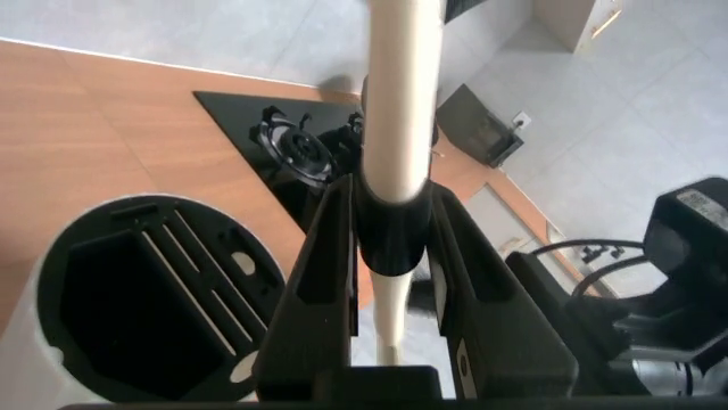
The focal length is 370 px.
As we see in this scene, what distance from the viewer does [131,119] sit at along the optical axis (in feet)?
1.67

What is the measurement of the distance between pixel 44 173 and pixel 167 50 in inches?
12.62

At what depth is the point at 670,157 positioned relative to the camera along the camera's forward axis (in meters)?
1.48

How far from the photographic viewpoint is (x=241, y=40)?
695 millimetres

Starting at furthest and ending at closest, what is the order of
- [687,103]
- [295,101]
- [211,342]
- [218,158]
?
1. [687,103]
2. [295,101]
3. [218,158]
4. [211,342]

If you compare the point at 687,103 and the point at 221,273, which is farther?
the point at 687,103

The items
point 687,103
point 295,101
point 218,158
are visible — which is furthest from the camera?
point 687,103

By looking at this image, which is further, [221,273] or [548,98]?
[548,98]

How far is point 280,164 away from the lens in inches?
25.26

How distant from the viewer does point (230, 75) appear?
750 mm

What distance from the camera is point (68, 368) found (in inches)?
5.85

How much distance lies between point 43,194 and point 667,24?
1.95m

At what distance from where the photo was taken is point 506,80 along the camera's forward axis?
5.517ft

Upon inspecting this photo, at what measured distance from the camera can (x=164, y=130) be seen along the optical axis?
533 millimetres

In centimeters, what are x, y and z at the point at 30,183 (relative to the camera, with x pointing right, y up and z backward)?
(-34.9, 2.7, -37.1)

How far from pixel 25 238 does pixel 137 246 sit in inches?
9.06

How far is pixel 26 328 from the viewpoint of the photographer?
6.02 inches

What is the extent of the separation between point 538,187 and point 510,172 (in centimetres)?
14.7

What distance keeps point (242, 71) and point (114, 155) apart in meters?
0.39

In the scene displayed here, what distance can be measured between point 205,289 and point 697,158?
1.89 meters

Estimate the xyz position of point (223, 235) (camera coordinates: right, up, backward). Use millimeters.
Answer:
(-101, -18, -257)

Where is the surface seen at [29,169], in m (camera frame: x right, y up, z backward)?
(-0.358, 0.043, -0.378)

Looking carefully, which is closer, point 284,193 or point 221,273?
point 221,273
